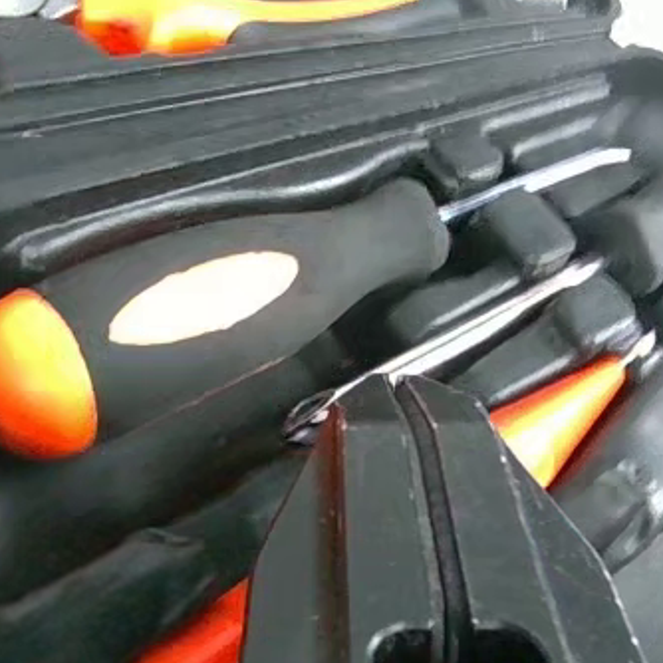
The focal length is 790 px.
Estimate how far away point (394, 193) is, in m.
0.141
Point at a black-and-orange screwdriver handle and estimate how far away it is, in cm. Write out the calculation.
Pixel: (139, 330)
Edges: (171, 234), (235, 380)
Apparent span = √((235 - 171)² + (380 - 234)²) = 159 px
True span ≈ 2.2 cm
Distance = focal length × true span / apparent span = 790 × 2.2 / 159 = 10.9 cm
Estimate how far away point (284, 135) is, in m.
0.129
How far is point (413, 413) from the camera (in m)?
0.086
